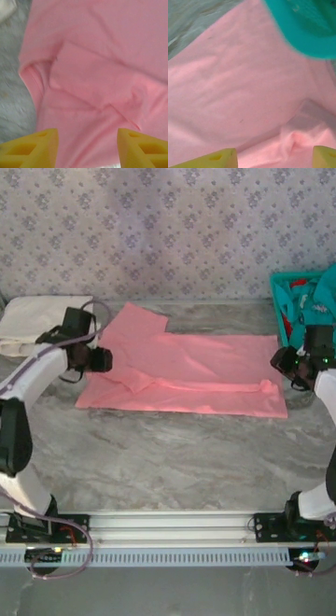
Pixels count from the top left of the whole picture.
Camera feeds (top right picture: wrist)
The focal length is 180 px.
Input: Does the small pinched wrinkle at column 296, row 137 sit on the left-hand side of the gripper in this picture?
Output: nope
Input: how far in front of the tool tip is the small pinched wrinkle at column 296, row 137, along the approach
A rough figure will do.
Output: 3 inches
